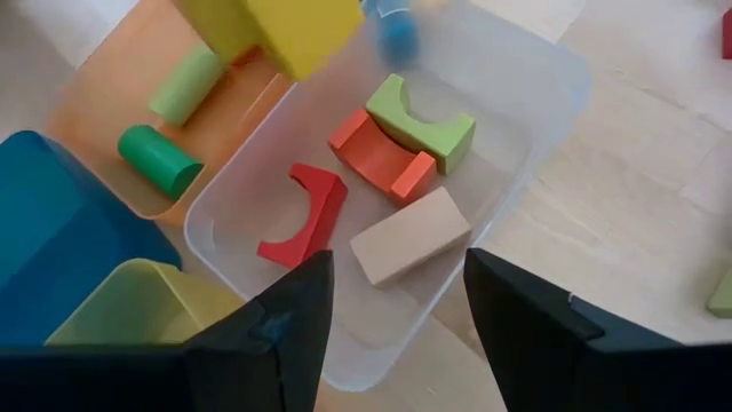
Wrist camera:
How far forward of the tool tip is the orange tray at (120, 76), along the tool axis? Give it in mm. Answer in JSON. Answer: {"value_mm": 193}
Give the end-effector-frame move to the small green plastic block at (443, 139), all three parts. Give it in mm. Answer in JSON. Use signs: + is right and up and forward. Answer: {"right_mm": 34, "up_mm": 17, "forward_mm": 117}
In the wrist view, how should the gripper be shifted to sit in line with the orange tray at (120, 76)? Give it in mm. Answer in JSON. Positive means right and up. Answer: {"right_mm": -191, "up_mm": 50}
